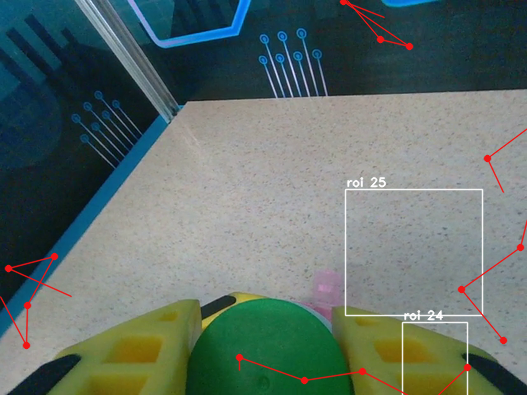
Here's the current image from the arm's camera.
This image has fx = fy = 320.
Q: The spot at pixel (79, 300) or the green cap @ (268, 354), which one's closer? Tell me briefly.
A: The green cap @ (268, 354) is in front.
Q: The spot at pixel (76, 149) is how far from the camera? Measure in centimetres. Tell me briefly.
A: That's 67.0 cm.
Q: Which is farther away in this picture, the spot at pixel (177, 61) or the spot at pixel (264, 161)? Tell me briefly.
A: The more distant is the spot at pixel (177, 61).
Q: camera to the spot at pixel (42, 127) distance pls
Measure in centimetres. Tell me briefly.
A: It's 60.9 cm away.
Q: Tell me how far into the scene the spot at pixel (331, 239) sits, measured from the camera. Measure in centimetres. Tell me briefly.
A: It's 42.2 cm away.
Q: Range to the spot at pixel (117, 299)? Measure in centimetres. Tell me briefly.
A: It's about 49.1 cm away.
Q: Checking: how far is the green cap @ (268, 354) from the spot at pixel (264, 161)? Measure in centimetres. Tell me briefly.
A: About 49.9 cm, straight-line.
